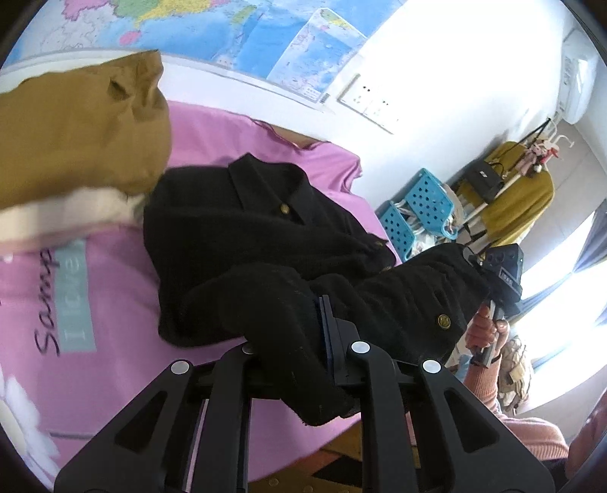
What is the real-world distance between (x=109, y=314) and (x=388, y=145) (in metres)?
0.765

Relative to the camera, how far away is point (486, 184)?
2.736 feet

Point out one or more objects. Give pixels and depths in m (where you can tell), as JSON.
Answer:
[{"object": "pink bedsheet", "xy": [114, 303], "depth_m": 0.185}, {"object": "black buttoned jacket", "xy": [266, 235], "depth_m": 0.284}, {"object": "stacked mustard-brown garment", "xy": [76, 125]}]

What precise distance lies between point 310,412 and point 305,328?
0.034m

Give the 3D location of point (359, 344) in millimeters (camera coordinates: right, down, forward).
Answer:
(21, 37, 81)

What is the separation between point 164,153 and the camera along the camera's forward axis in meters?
0.215

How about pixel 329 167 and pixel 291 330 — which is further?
pixel 329 167

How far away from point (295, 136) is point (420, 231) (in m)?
0.669

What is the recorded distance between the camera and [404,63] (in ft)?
1.248

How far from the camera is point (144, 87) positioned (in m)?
0.224

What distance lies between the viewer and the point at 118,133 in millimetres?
151

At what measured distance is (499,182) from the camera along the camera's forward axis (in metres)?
0.781

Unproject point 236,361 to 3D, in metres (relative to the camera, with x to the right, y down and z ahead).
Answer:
(-0.023, 0.040, 0.072)

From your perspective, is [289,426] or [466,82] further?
[466,82]

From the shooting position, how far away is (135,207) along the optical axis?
222mm

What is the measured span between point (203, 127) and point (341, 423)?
0.544 meters

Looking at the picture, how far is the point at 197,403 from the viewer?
61 millimetres

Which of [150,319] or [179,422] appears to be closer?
[179,422]
